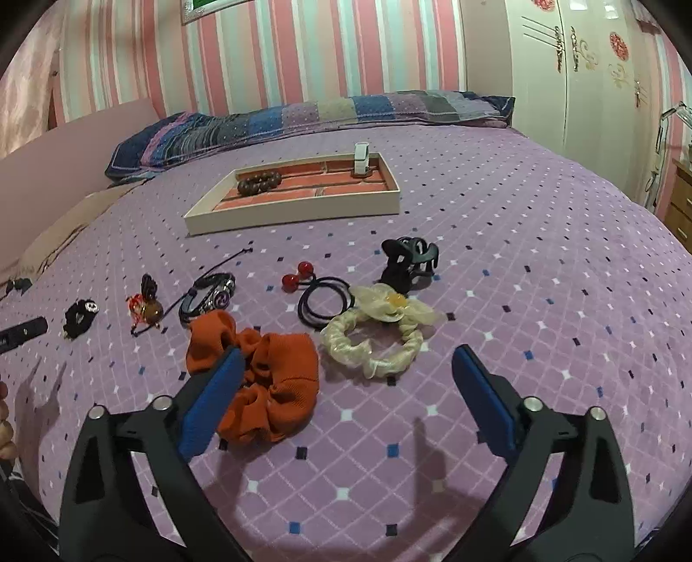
Of the purple patterned bedspread at (541, 260) and the patchwork pillow at (303, 117), the more remote from the camera is the patchwork pillow.
As for the spot at pixel (498, 361) and the white jewelry tray at (294, 216), the farther away is the white jewelry tray at (294, 216).
The distance between the lens and the orange scrunchie at (264, 389) is 5.3 in.
Checking the spot at pixel (229, 152) against the spot at pixel (518, 423), the one with less depth is the spot at pixel (518, 423).
Seen from the camera, the spot at pixel (476, 247) lies at a depth of 10.9 in.
Depth-wise, of the spot at pixel (257, 146) and the spot at pixel (299, 57), the nearer is the spot at pixel (257, 146).
